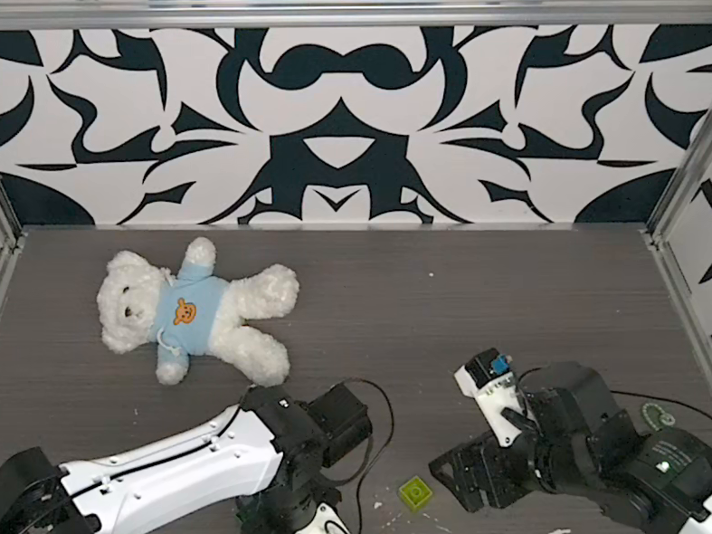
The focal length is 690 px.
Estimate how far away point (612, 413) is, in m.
0.580
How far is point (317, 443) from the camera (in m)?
0.613
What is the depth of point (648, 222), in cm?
127.2
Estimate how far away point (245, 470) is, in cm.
55.0
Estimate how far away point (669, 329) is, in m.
1.131
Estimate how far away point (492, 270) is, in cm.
121.4
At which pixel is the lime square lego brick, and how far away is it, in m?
(415, 492), 0.902 m
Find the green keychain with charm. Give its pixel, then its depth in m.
(655, 417), 0.998 m
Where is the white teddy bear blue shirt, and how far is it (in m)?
(182, 313), 1.009 m
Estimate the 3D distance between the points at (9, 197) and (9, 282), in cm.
15.4
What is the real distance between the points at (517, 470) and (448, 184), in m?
0.668
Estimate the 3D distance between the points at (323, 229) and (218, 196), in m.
0.197
